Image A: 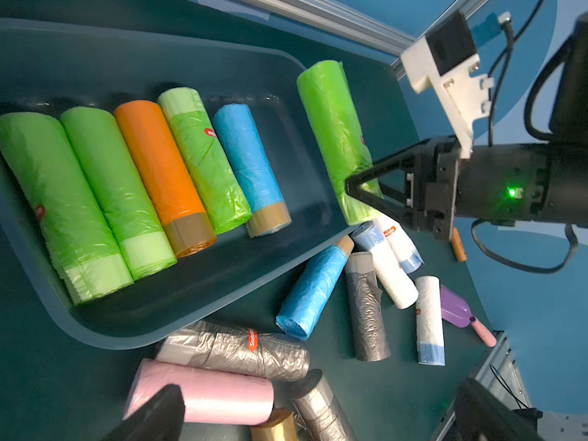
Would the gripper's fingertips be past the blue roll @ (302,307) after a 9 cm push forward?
no

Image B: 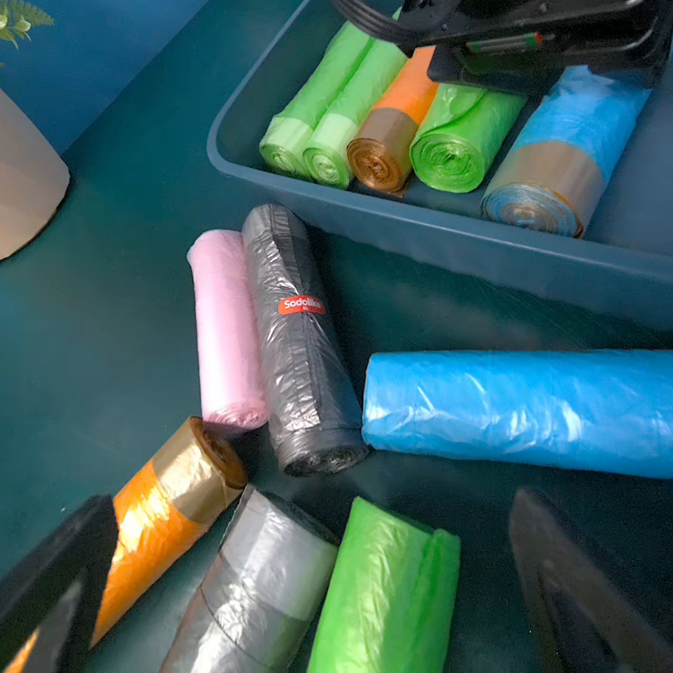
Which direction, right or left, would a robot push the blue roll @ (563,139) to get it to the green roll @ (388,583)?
left

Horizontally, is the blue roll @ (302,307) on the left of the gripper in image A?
yes

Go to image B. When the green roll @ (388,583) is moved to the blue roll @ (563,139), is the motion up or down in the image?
up

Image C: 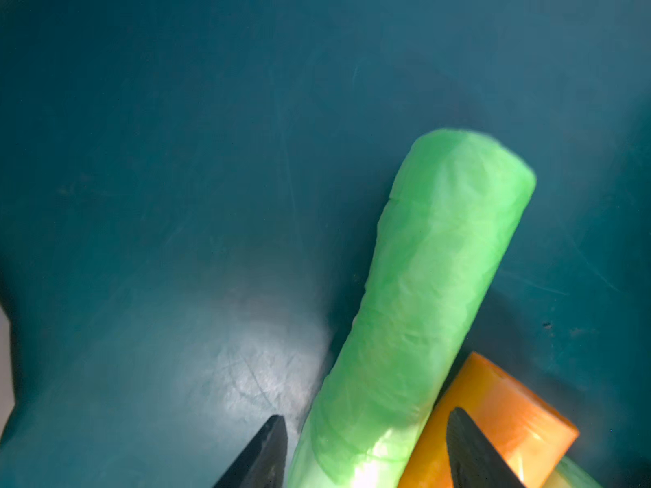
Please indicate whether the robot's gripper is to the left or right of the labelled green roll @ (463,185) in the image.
left

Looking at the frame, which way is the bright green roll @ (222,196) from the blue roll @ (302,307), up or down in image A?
up

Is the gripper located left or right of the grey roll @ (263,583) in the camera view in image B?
right

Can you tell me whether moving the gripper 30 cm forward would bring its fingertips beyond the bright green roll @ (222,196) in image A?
yes

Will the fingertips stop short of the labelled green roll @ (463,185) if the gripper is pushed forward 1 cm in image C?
yes

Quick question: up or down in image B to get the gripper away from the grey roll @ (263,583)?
up

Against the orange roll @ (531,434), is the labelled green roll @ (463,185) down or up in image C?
up

